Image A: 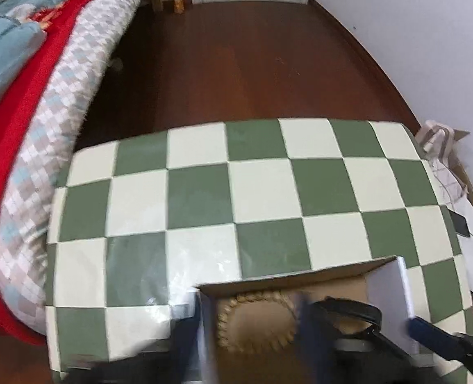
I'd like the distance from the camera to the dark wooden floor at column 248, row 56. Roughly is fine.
118 cm
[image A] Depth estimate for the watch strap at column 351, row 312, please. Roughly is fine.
18 cm
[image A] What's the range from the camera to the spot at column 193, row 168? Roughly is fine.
30 cm
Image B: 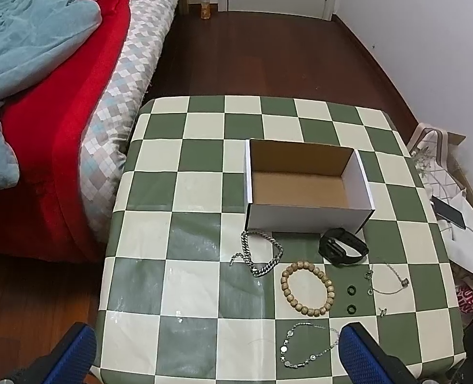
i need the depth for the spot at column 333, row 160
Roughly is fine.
48 cm
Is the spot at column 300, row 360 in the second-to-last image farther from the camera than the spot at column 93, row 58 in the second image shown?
No
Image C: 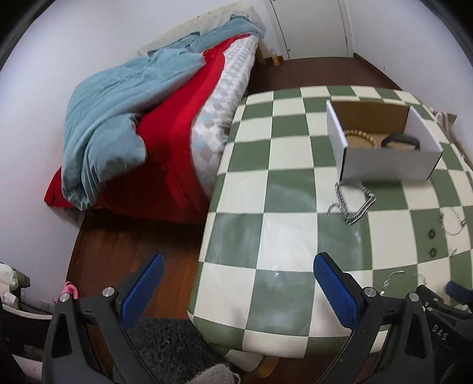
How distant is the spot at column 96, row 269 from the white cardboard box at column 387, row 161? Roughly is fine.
150 cm
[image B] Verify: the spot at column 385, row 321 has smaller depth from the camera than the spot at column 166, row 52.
Yes
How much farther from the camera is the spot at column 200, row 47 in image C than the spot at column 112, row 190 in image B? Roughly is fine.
78 cm
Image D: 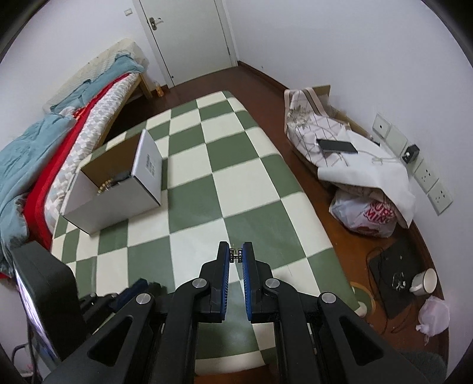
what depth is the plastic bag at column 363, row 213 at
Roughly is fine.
49 cm
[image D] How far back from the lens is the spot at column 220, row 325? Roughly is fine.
16 cm
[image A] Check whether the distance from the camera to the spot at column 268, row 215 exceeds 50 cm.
No
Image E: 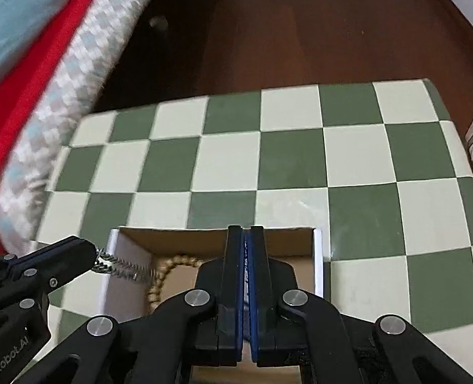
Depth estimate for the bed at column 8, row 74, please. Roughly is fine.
55 cm
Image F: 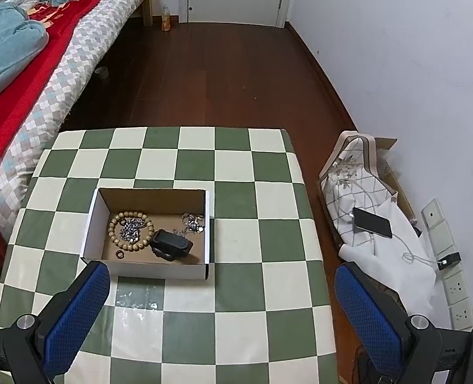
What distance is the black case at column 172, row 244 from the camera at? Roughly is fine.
37 cm
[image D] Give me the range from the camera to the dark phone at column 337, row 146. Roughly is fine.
57 cm
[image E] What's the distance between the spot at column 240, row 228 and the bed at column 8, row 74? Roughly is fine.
73 cm
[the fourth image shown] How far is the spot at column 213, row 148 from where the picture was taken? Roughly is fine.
31 cm
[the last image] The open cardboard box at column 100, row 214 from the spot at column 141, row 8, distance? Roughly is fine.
219 cm
